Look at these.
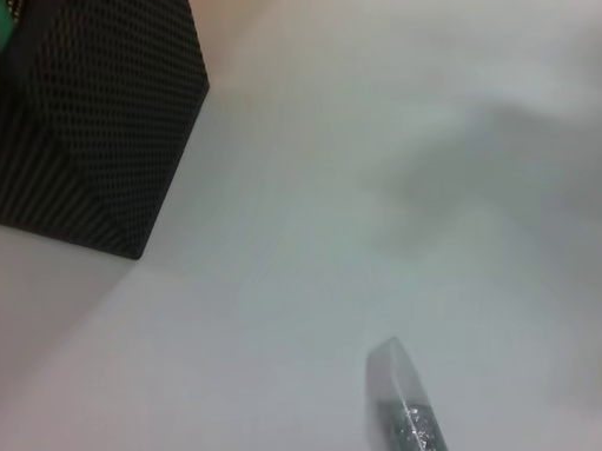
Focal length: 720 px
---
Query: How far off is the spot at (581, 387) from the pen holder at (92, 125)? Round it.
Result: 0.16 meters
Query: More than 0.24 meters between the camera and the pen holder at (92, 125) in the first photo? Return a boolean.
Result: false
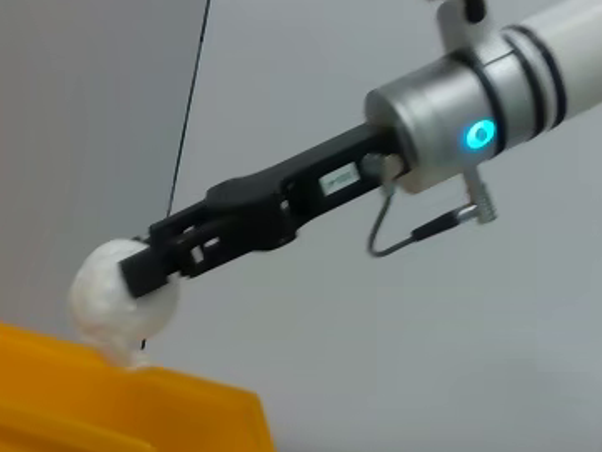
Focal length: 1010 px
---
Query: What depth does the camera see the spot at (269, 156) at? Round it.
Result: 0.88 meters
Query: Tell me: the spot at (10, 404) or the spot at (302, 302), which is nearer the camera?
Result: the spot at (10, 404)
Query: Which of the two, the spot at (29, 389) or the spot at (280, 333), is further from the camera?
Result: the spot at (280, 333)
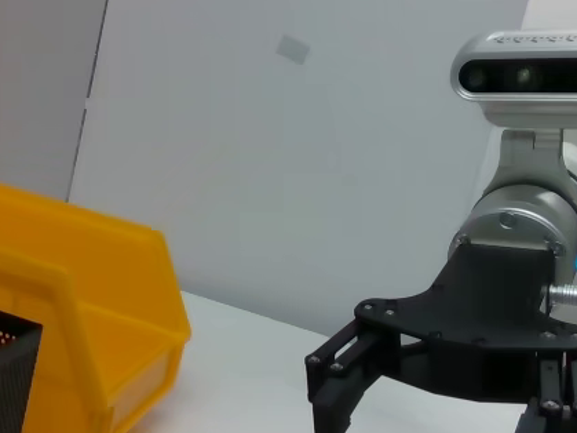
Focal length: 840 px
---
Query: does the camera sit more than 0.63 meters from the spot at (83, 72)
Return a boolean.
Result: true
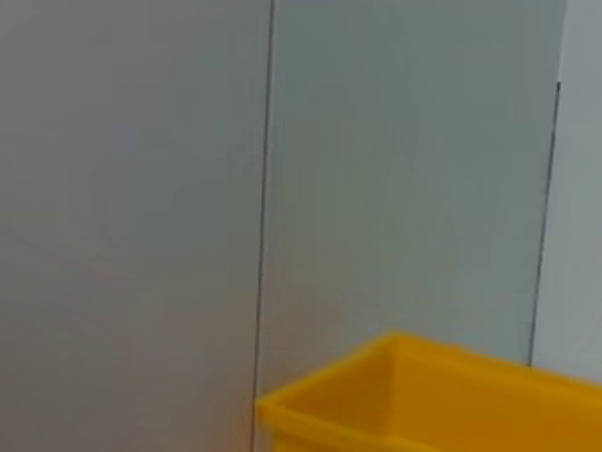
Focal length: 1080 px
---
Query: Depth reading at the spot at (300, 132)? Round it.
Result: 0.57 meters
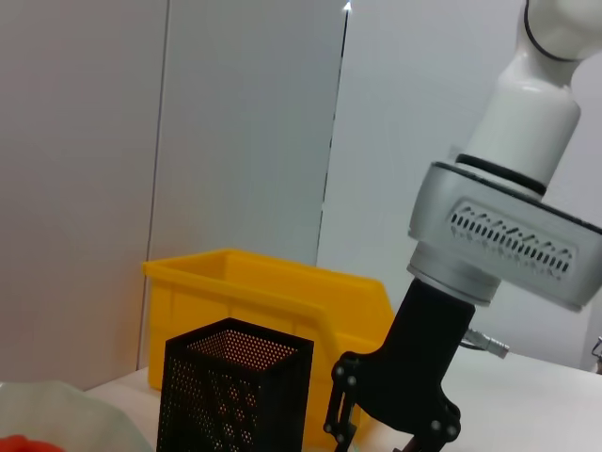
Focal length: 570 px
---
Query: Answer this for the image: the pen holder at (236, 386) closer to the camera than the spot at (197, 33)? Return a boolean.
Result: true
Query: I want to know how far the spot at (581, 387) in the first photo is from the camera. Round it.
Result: 0.22 meters
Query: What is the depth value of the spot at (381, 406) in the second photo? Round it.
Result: 0.86 meters
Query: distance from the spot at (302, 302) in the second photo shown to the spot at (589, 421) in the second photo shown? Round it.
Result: 0.25 meters
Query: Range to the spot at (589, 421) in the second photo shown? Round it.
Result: 0.82 meters
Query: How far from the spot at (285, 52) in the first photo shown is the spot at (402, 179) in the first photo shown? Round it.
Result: 0.07 meters
